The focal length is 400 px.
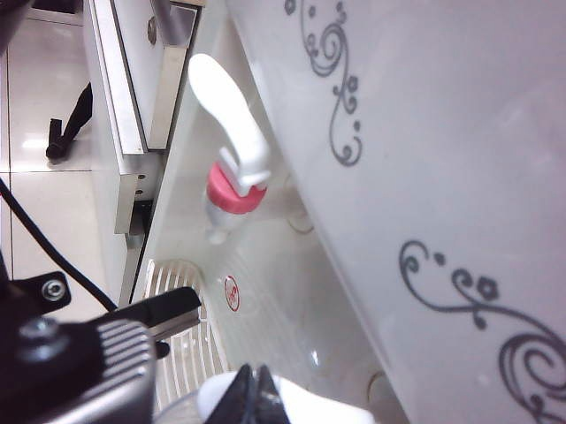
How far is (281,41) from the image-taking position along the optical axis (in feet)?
0.370

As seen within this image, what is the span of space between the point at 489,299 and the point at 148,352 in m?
0.058

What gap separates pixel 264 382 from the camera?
0.088m

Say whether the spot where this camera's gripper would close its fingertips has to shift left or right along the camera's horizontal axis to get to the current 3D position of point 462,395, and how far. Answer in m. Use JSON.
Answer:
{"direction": "right", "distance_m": 0.041}

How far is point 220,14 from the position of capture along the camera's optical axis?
150 mm

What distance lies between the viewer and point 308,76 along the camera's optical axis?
0.104 m

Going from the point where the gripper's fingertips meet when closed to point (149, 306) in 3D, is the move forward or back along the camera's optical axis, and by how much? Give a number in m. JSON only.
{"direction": "forward", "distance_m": 0.047}

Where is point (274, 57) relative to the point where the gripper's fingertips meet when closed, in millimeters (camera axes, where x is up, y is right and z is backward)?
(81, 5, -21)

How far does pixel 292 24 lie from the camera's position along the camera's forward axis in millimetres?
108

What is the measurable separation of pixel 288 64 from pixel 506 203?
0.070 metres

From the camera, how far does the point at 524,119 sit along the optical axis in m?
0.061

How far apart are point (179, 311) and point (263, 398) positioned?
0.071m

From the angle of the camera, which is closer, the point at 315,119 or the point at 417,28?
the point at 417,28

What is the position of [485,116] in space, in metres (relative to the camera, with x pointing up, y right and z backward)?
(0.015, 0.032, -0.066)

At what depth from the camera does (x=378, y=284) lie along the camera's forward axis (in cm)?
9.1

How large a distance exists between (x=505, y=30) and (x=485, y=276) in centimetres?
3.9

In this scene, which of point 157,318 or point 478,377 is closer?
point 478,377

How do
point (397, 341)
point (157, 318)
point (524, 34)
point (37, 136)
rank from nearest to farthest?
point (524, 34), point (397, 341), point (157, 318), point (37, 136)

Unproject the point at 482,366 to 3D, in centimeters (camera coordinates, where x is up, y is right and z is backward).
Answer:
(-2.7, 3.4, -7.1)

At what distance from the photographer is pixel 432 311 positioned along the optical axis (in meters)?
0.079

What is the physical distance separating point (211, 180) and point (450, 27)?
0.095m

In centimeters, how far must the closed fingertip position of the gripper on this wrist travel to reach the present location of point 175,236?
19.1

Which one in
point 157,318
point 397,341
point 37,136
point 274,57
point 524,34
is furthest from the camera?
point 37,136

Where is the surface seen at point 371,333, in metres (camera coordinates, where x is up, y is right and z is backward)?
(-0.029, 0.020, -0.094)

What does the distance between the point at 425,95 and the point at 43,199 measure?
64.3 centimetres

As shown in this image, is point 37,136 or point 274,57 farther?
point 37,136

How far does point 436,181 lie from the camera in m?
0.075
